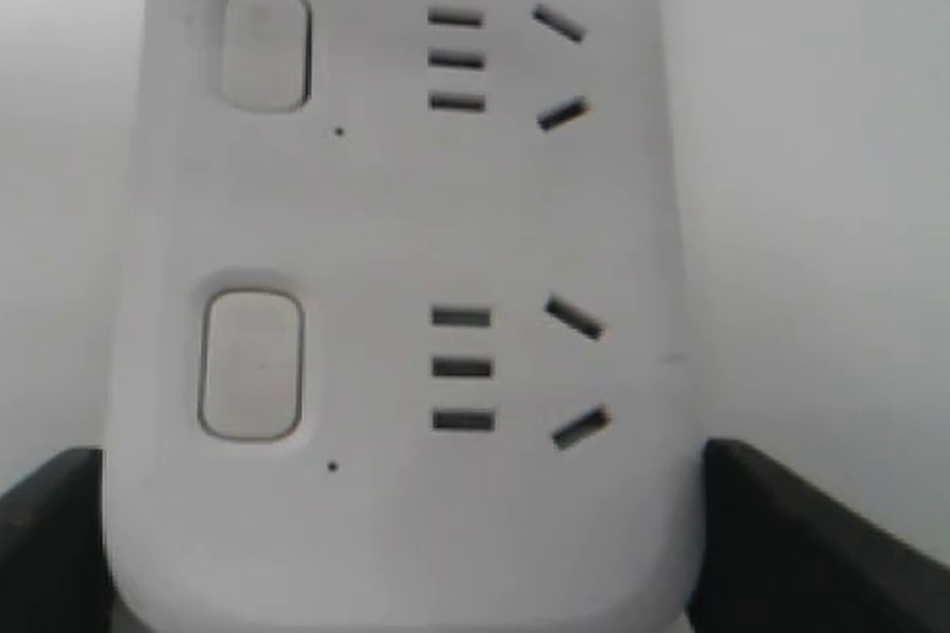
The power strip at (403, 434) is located 2.0 cm from the end effector's fingertips.
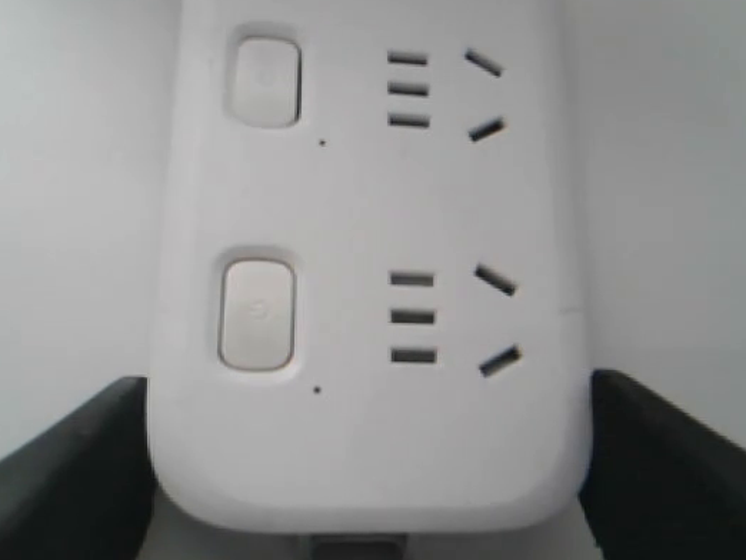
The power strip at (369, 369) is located 2.0 cm from the end effector's fingertips.
